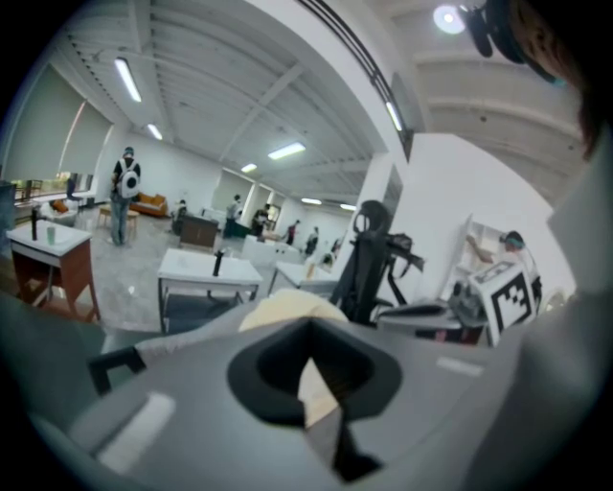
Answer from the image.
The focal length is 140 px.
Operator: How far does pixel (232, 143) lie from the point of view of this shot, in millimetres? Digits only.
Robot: 2759
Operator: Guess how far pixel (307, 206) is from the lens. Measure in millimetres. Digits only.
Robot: 5957
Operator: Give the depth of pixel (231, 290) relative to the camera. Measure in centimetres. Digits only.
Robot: 91.4
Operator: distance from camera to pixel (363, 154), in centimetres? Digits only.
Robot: 222.4
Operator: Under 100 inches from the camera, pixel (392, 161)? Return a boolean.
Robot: True
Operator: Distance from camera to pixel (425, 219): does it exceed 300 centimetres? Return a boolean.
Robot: False
